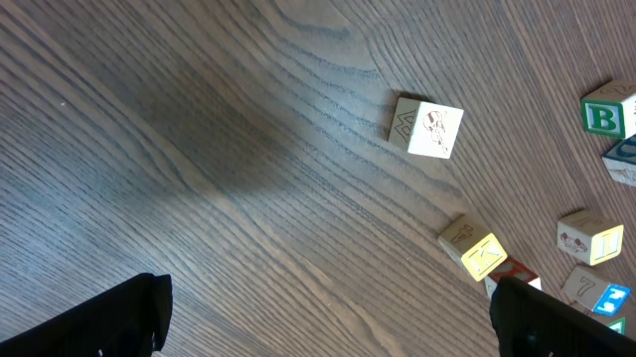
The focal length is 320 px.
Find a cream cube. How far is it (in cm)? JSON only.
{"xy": [424, 128], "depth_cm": 19.0}
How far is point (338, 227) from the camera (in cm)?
23.2
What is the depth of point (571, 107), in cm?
24.4
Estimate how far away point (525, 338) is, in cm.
7.9
